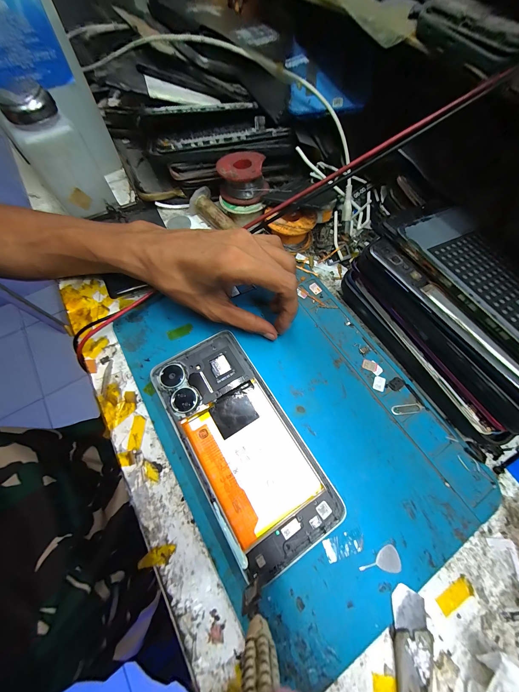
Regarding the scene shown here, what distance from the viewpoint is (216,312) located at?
0.199m

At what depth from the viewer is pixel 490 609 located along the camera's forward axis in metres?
0.156

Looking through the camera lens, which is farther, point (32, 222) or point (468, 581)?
point (32, 222)

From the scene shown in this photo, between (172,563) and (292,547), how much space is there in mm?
79

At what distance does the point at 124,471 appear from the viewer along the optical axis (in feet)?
0.597

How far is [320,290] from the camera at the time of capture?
0.826ft

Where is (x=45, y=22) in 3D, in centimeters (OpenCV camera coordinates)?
(-20.0, -30.3, 23.1)

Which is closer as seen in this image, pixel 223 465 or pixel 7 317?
pixel 223 465

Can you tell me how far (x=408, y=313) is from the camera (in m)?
0.182

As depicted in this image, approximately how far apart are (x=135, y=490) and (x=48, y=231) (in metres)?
0.224

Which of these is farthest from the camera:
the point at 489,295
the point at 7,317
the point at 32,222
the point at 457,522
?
the point at 7,317

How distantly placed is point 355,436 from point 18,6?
442mm

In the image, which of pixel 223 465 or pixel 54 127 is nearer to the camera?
pixel 223 465

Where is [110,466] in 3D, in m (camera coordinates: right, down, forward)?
(-0.205, 0.165, 0.340)

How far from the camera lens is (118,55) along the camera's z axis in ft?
0.882

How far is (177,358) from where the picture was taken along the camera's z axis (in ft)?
0.686

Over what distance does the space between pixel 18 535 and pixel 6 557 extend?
0.57 inches

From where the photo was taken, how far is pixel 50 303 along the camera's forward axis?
1.326 meters

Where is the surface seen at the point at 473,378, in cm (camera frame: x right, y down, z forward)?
(13.7, 2.1, 15.8)

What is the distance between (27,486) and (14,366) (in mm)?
1563

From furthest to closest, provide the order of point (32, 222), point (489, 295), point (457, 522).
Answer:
point (32, 222), point (457, 522), point (489, 295)

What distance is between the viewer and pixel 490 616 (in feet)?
0.508

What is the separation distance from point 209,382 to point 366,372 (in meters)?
0.135
